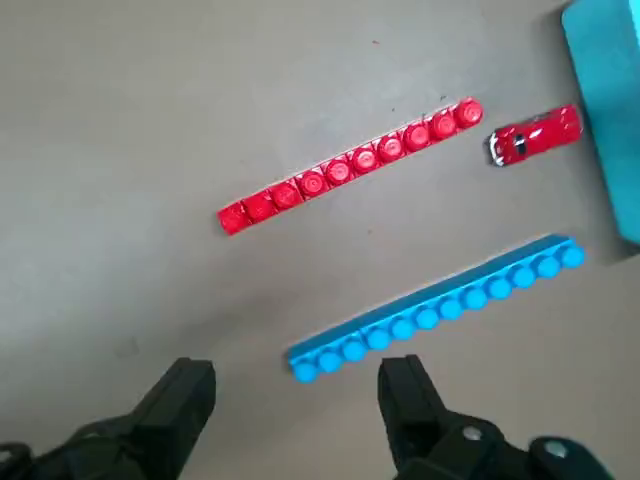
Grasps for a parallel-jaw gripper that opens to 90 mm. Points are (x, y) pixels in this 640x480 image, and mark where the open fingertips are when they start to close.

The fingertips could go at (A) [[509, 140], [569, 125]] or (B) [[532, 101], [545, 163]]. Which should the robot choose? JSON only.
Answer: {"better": "B", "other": "too_narrow"}

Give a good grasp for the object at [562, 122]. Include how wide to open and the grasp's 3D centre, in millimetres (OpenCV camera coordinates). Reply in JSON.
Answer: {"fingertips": [[524, 111], [537, 160]], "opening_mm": 62, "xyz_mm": [252, -131, 465]}

